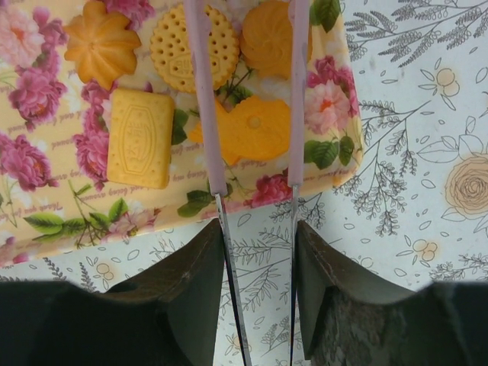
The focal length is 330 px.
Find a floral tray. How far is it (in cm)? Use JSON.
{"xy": [30, 203], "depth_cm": 21.2}
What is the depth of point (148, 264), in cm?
22.4
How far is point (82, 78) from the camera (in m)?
0.186
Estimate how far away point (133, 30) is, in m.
0.185
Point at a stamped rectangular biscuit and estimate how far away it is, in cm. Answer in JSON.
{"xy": [142, 110], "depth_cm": 18.7}
